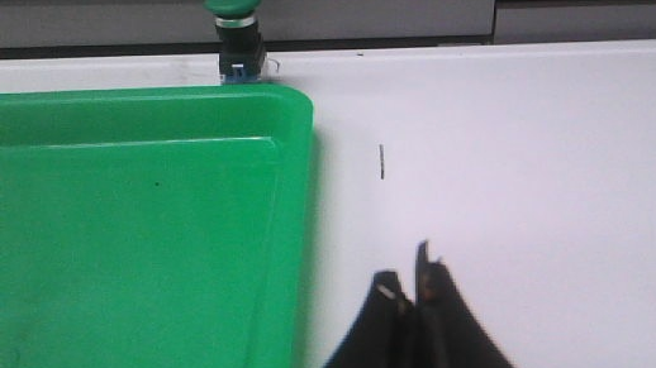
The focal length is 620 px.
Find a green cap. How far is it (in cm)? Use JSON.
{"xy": [232, 1], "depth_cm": 43.0}
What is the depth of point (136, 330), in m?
0.28
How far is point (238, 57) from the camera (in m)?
0.44
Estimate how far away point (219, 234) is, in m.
0.34
